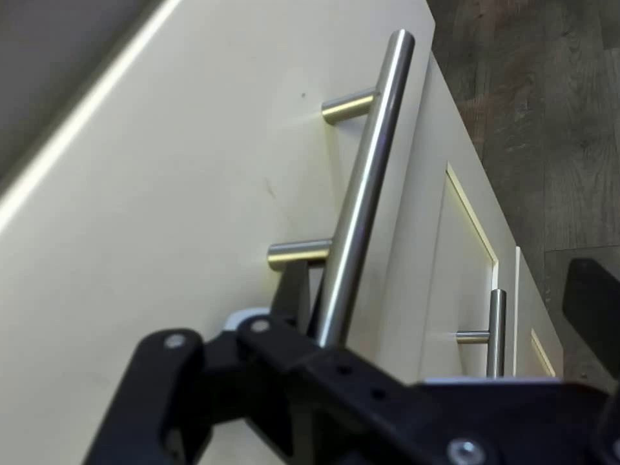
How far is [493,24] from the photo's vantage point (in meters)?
1.514

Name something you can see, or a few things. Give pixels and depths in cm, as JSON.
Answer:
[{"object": "white top drawer", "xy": [213, 162], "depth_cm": 16.7}]

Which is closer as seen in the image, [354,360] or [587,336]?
[354,360]

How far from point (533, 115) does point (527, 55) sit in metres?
0.267

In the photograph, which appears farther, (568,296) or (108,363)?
(568,296)

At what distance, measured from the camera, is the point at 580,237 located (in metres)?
0.929

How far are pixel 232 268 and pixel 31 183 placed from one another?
6.7 centimetres

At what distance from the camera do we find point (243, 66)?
0.605 feet

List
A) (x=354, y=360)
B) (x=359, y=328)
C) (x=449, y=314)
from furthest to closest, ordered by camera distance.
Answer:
(x=449, y=314)
(x=359, y=328)
(x=354, y=360)

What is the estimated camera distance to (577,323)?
0.147m

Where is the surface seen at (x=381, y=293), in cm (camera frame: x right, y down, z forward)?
(4.0, 3.4, 26.2)

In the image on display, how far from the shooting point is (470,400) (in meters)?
0.087

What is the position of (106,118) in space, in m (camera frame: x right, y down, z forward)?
(-0.056, -0.032, 0.137)

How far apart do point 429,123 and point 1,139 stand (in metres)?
0.294

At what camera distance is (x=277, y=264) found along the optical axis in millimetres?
181

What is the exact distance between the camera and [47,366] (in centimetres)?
11.9

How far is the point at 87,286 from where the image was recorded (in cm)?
12.8

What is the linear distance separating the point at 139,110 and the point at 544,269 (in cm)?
95.3
